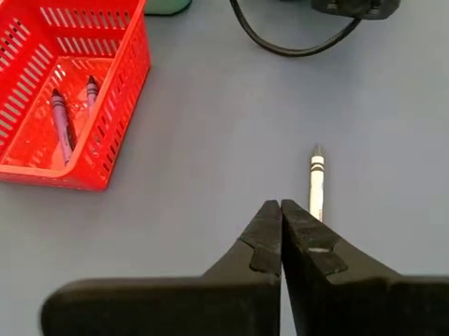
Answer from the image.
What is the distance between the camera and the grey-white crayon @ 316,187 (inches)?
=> 7.8 in.
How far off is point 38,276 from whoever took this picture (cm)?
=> 20.1 cm.
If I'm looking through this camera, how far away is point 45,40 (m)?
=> 0.266 m.
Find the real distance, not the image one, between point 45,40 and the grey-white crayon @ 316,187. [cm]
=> 25.3 cm.
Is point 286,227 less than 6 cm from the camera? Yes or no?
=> No.
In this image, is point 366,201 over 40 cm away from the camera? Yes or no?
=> No.
